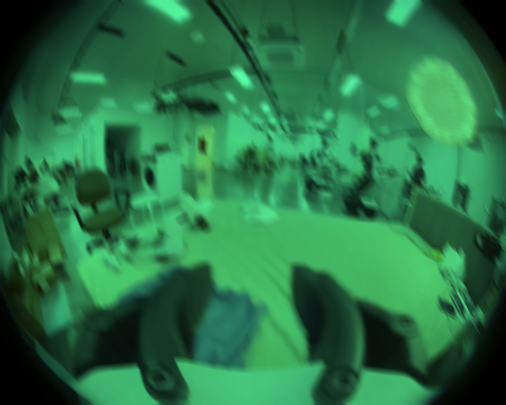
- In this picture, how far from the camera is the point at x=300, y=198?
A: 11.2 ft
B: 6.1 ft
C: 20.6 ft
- A: 11.2 ft
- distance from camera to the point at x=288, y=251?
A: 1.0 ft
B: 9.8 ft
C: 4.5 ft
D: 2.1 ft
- D: 2.1 ft
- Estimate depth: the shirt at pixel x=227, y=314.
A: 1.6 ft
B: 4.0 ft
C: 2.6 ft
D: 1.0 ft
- D: 1.0 ft
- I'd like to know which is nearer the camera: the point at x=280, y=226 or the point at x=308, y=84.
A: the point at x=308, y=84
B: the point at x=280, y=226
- B: the point at x=280, y=226
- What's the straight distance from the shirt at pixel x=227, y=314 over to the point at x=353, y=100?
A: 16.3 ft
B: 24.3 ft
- B: 24.3 ft
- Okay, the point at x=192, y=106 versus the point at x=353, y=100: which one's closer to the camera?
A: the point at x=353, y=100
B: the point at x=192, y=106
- A: the point at x=353, y=100
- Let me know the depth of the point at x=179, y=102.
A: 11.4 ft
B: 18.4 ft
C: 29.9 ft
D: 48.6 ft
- B: 18.4 ft
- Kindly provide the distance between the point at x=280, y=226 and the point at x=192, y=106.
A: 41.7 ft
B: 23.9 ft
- B: 23.9 ft
